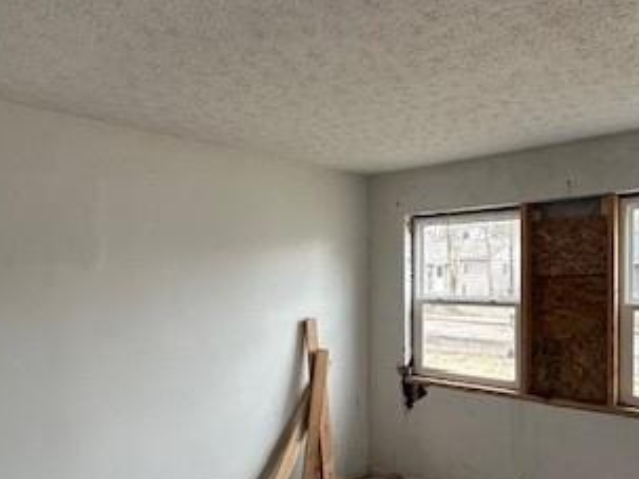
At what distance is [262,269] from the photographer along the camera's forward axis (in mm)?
3554

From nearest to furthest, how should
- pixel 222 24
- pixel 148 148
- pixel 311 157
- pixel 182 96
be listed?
1. pixel 222 24
2. pixel 182 96
3. pixel 148 148
4. pixel 311 157

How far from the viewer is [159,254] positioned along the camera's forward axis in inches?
120

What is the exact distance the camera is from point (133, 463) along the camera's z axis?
2.86m

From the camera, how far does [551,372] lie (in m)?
3.22

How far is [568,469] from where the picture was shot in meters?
3.03

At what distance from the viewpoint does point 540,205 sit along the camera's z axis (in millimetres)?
3339

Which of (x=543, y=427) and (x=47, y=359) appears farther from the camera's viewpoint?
(x=543, y=427)

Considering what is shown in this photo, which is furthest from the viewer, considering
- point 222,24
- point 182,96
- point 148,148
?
point 148,148

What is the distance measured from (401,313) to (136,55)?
2.66m

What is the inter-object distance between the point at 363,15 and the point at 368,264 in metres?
2.73

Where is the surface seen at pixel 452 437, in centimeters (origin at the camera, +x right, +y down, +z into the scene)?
(95, 142, 362)

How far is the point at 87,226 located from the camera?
9.19ft

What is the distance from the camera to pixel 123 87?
2.39 metres

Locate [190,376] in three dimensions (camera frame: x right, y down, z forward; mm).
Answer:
(-750, 831, 3143)

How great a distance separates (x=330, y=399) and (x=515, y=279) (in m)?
1.59

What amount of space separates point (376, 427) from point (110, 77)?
310cm

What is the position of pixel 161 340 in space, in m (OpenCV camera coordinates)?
(-0.88, 0.59, 3.03)

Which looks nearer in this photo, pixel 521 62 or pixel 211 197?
pixel 521 62

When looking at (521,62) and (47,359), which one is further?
(47,359)

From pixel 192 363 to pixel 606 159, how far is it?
8.78ft

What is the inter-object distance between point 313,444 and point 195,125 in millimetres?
2242

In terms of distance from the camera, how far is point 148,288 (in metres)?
3.00
